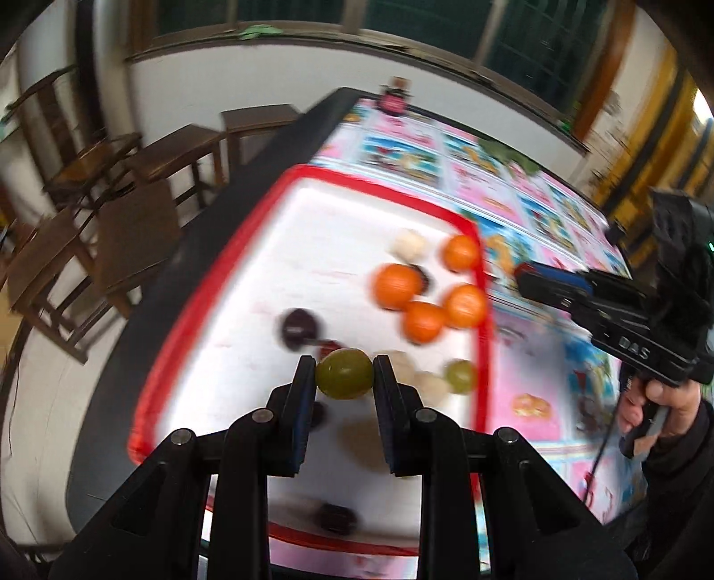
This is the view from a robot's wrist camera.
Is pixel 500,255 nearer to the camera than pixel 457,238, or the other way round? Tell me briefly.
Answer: That would be pixel 457,238.
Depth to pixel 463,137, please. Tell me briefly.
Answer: I'd estimate 511 millimetres.
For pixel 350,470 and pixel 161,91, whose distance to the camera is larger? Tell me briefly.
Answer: Pixel 161,91 is deeper.
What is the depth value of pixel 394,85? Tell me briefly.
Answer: I'd estimate 443 millimetres.
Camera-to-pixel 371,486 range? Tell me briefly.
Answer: It's roughly 139 millimetres from the lens.
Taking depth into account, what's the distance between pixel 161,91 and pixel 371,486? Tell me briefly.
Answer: approx 1899 millimetres
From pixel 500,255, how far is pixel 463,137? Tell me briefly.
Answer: My estimate is 387 millimetres.
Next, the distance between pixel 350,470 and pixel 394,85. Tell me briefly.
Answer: 622 millimetres or so.
